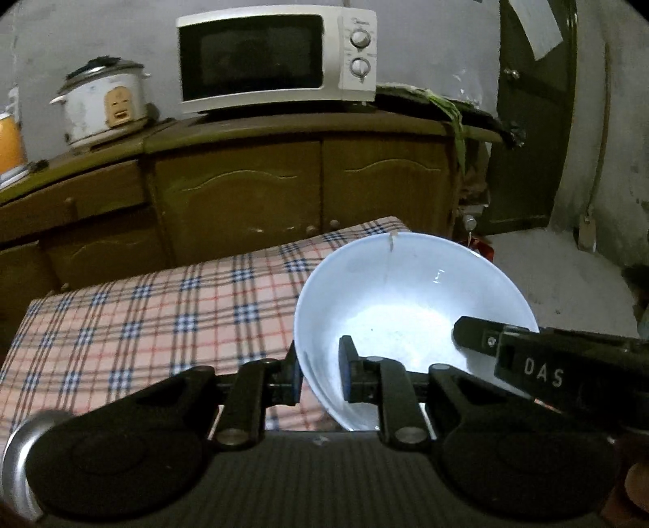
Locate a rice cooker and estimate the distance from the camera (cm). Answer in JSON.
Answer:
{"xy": [105, 102], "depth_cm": 53.2}

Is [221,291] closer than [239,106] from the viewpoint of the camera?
Yes

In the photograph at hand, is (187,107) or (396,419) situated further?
(187,107)

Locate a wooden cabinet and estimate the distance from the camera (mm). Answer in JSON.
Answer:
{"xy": [284, 178], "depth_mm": 640}

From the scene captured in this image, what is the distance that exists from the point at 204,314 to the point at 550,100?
2.030 metres

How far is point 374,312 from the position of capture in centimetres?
19.1

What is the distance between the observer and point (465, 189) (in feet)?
3.016

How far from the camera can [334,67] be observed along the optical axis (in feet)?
1.878

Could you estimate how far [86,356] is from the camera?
36.4 centimetres

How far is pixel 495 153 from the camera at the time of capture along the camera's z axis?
1309mm

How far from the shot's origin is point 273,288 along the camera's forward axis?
1.660ft

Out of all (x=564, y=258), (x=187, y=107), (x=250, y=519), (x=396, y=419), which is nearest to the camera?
(x=250, y=519)

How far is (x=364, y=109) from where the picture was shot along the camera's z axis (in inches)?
27.43

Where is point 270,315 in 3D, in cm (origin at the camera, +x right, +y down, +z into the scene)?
(-8.2, 5.8, 46.0)

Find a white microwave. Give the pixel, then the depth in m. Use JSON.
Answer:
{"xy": [276, 60], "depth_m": 0.545}

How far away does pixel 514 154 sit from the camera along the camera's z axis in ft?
4.418

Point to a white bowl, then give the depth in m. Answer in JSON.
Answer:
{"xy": [405, 301], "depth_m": 0.193}

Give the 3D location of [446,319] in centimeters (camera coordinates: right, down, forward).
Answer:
(8.0, 2.7, 18.5)

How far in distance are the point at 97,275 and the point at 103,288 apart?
8.22 inches

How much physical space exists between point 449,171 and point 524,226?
1431 millimetres

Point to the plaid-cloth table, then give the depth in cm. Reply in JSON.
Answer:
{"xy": [141, 308], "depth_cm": 45.9}

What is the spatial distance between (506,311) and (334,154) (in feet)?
1.858
